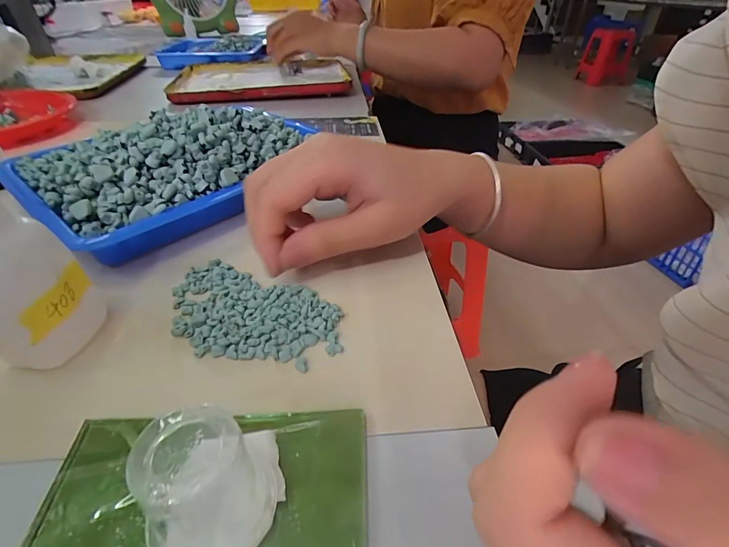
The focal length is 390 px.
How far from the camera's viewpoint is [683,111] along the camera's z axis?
208mm

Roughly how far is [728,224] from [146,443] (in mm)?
297

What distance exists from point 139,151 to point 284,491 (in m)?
0.225

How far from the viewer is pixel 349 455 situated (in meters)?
0.139

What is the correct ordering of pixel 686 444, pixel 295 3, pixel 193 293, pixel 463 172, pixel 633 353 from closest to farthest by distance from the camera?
pixel 686 444 → pixel 193 293 → pixel 463 172 → pixel 633 353 → pixel 295 3

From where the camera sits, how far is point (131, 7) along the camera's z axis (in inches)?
55.41

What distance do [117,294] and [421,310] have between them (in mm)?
165

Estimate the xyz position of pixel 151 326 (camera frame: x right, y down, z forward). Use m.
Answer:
(-0.105, 0.026, 0.192)

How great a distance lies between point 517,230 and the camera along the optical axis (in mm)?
285

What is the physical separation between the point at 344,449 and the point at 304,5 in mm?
2299

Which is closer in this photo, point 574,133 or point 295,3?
point 295,3

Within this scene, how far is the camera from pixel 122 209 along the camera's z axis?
9.05 inches

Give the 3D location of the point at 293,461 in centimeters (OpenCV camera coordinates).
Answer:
(-2.5, 6.6, 13.6)

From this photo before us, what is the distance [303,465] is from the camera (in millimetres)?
135

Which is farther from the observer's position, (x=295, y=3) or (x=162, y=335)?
(x=295, y=3)

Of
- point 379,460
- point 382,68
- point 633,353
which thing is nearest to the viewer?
point 379,460

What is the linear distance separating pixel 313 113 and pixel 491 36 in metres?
0.280

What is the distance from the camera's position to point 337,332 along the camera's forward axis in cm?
18.9

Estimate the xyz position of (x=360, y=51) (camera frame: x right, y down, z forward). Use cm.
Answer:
(-0.6, -33.5, 58.7)

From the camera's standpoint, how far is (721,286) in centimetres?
17.1

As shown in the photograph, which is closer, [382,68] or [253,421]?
[253,421]

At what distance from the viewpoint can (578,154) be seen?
2204mm

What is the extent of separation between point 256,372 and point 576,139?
2607 mm
